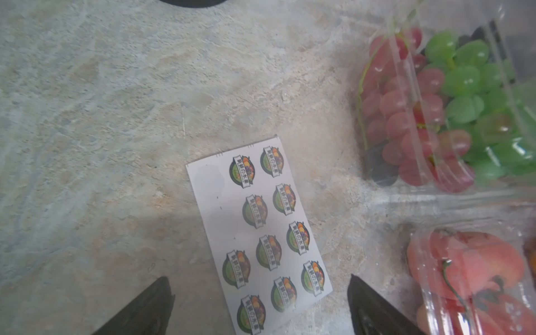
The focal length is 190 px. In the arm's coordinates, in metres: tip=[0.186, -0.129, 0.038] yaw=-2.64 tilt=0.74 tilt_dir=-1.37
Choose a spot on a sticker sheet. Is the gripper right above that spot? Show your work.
Sticker sheet: at (274, 279)
Spot straight below the gripper: (247, 267)
Error right in the image ~ 0.019 m
Error up in the image ~ -0.009 m
Image right, in the arm's axes = (cos(yaw), sin(yaw)) = (cos(-2.64), sin(-2.64)) = (-0.877, -0.481)
Image up, in the arm's axes = (-sin(yaw), cos(yaw)) = (0.481, -0.877)
Move = error right * image right + error up * image up = 0.019 * (-0.877, -0.481) + (-0.009) * (0.481, -0.877) = (-0.021, -0.001) m
Target = tip + move = (0.186, -0.129) + (-0.021, -0.001) = (0.165, -0.130) m
Distance to move = sqrt((-0.021)**2 + (-0.001)**2) = 0.021 m
Lined up (within 0.02 m)? 0.021 >= 0.02, so no
